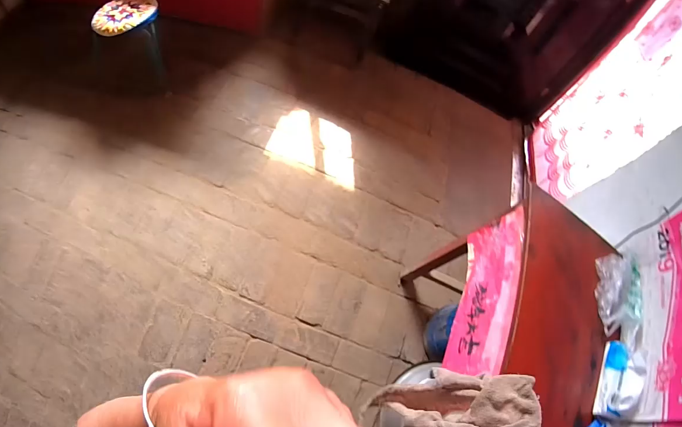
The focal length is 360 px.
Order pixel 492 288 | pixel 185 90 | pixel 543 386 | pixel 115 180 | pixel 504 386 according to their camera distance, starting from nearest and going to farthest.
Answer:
pixel 504 386, pixel 543 386, pixel 492 288, pixel 115 180, pixel 185 90

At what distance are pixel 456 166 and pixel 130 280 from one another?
5.340 feet

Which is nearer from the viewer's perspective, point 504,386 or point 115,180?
point 504,386

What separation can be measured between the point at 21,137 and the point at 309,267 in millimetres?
1541

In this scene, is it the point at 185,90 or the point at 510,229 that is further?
the point at 185,90

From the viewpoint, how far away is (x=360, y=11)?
1707 millimetres

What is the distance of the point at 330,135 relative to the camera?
5.453 feet

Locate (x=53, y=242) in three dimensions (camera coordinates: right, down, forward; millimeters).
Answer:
(-1160, 92, 1132)

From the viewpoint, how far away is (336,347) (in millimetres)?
1287

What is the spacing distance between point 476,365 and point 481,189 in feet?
4.368

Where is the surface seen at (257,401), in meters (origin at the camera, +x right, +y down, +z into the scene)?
(-0.024, 0.059, 0.100)

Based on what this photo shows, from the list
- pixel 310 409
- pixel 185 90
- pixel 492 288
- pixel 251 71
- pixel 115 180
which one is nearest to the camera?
pixel 310 409

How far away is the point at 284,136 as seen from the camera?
158.1 centimetres

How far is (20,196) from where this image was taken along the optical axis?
3.818 feet

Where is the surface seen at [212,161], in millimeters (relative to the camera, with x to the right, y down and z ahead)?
(-534, -228, 1457)

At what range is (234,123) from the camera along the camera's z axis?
61.62 inches

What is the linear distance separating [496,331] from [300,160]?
1.098 metres

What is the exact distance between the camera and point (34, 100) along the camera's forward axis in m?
1.274

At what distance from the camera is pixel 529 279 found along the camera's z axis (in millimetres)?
692

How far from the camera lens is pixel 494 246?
0.881m

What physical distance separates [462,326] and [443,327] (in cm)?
49.8

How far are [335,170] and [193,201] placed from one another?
2.053ft
